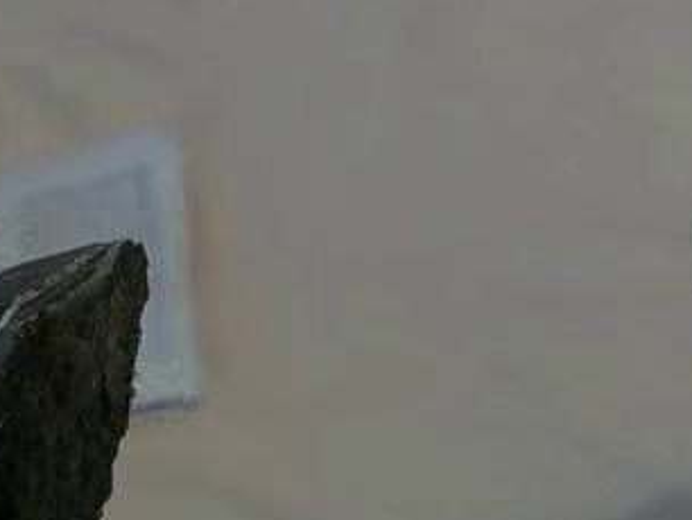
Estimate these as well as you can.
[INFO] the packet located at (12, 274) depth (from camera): 9.0 cm
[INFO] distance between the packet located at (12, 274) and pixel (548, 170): 36.3 cm
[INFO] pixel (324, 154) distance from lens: 45.1 cm
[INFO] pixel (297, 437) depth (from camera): 38.4 cm
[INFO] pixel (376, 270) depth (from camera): 41.5 cm
